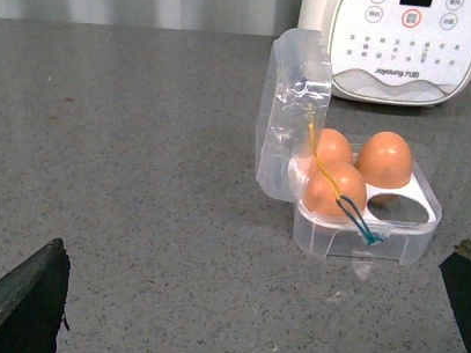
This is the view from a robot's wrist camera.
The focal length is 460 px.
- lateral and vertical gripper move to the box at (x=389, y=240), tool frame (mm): right by 110 and down by 134
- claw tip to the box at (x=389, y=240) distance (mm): 239
